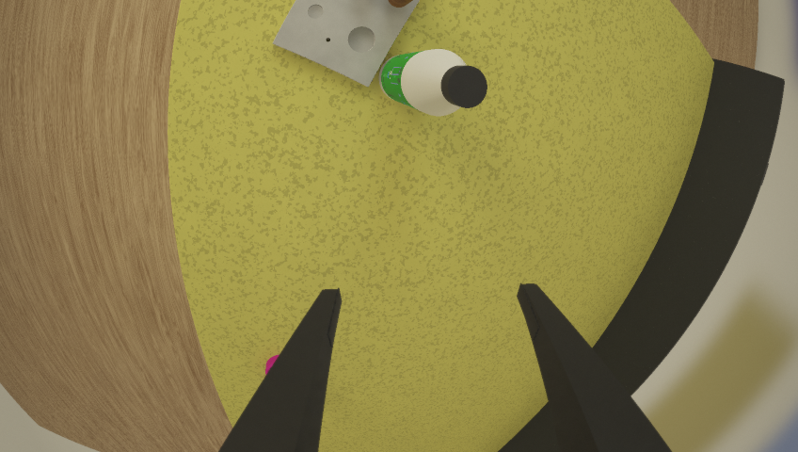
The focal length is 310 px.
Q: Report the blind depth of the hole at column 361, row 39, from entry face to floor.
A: approx. 9 millimetres
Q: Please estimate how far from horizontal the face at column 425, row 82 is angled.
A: approx. 65°
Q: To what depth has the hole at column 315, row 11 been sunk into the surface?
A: approx. 4 millimetres
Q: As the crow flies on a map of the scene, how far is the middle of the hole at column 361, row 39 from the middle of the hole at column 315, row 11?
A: approx. 62 millimetres
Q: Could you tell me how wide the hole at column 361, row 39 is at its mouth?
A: approx. 31 millimetres
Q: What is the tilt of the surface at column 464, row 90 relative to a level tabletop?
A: approx. 0°
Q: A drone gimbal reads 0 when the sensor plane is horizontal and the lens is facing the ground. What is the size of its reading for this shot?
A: approx. 32°
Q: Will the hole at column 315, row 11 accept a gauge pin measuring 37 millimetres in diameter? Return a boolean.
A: false
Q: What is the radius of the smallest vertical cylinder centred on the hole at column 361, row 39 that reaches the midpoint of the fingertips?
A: approx. 120 millimetres
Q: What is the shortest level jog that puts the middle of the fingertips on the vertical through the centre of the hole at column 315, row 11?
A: approx. 160 millimetres
